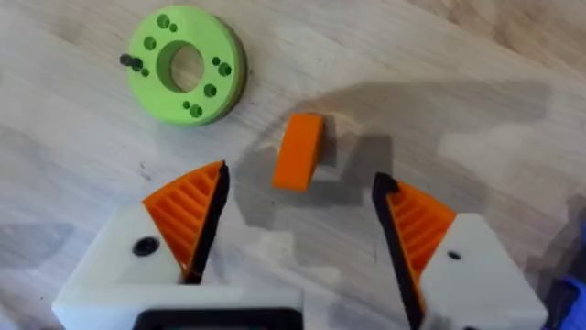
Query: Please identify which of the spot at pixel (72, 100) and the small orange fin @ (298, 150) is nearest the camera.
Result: The small orange fin @ (298, 150)
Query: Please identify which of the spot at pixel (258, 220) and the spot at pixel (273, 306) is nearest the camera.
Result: The spot at pixel (273, 306)
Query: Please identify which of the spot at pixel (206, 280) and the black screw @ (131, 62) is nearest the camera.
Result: The black screw @ (131, 62)
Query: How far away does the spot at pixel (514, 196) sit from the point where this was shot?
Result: 9.8 inches
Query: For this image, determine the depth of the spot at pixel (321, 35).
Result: 9.9 inches
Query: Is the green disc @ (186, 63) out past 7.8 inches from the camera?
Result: Yes
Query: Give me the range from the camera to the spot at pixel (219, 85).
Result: 9.7 inches
